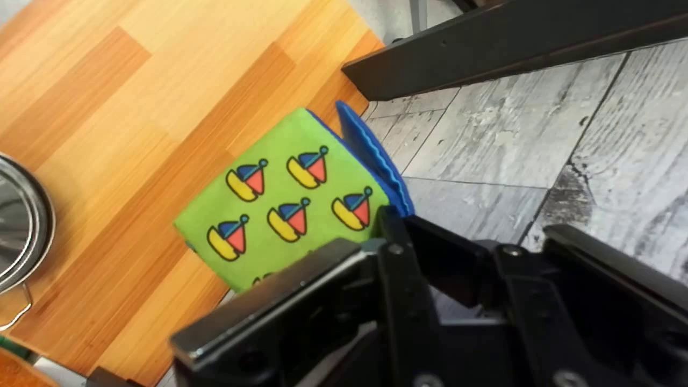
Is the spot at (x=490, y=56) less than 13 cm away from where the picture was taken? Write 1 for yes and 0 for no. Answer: 0
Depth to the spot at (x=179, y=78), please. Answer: 34.1 cm
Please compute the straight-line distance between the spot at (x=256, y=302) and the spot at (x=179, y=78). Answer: 30.1 cm
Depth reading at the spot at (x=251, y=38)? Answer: 36.5 cm
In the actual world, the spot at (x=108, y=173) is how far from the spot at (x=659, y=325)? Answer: 35.4 cm
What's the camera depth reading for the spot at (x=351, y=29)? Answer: 40.9 cm
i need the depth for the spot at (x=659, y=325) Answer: 9.1 cm
